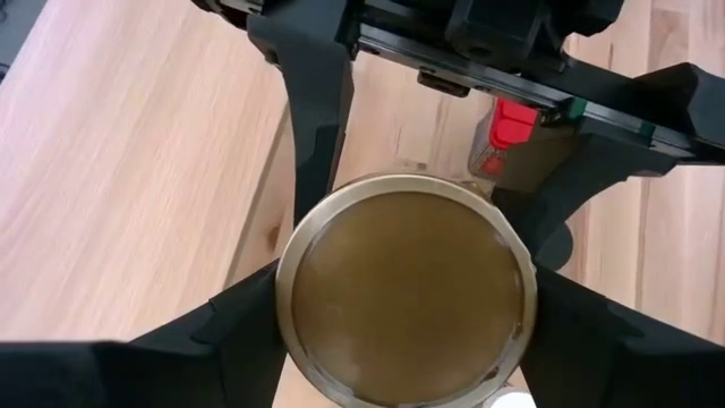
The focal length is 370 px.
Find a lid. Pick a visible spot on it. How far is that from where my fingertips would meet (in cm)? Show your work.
Where the fingertips would meet: at (399, 272), depth ≈ 11.0 cm
Lid: at (406, 283), depth ≈ 8.4 cm
Ahead = object depth − fingertip depth = 8.4 − 11.0 = -2.6 cm
Right of the fingertips ≈ -0.1 cm
Down from the fingertips ≈ -0.2 cm
Straight-line distance = √(ahead² + right² + down²) = √((-2.6)² + (-0.1)² + (-0.2)²) = 2.6 cm
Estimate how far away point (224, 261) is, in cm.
22.1
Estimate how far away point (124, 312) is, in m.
0.215
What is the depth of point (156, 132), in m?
0.241
